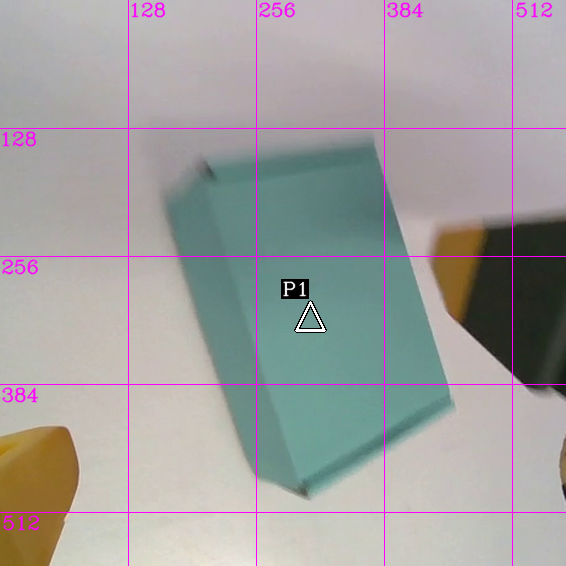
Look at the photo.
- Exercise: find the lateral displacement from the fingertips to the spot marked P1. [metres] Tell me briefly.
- Close to 0.004 m to the left.
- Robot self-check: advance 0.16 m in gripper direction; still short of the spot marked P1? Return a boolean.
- false
